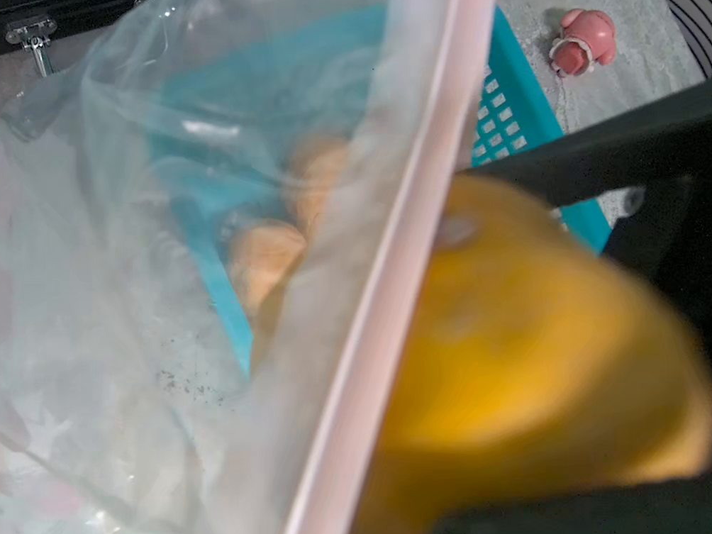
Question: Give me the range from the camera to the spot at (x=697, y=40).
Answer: 68.0 cm.

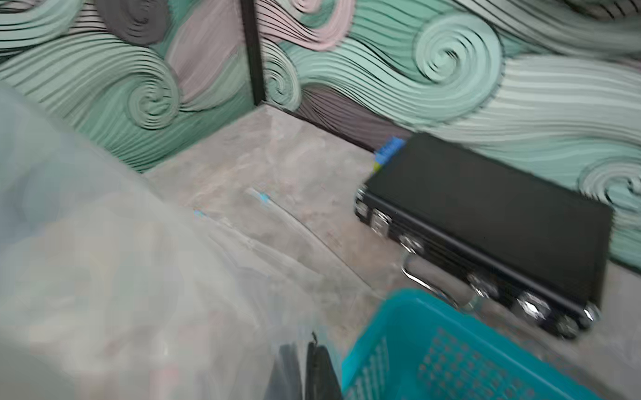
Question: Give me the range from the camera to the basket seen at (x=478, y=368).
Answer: 29.4 cm.

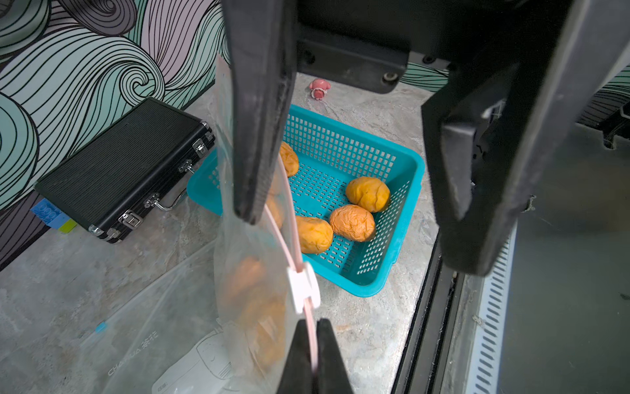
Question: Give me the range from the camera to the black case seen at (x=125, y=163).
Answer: 46.3 cm.

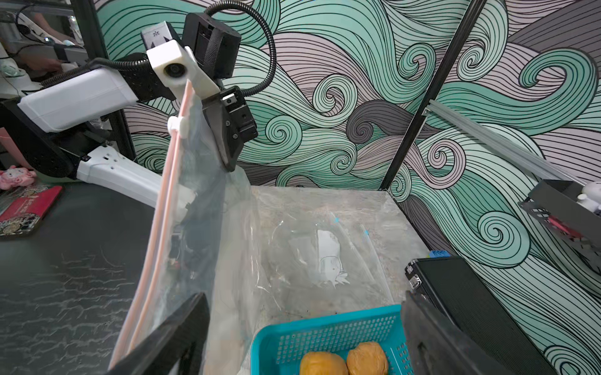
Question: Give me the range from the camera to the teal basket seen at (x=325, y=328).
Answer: 40.2 cm.

